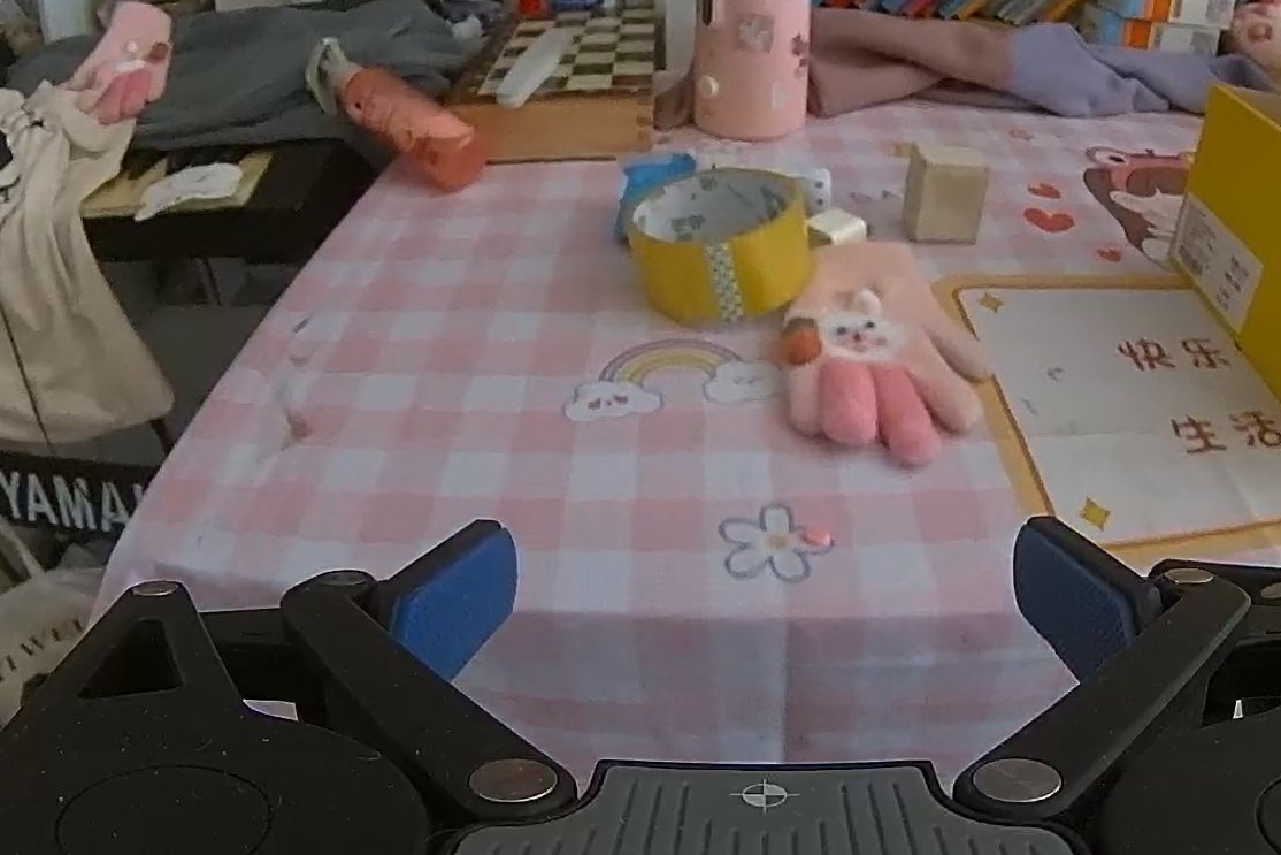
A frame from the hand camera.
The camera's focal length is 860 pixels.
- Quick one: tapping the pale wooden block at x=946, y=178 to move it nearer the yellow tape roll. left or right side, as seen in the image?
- right
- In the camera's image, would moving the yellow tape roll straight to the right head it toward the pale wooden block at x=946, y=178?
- yes
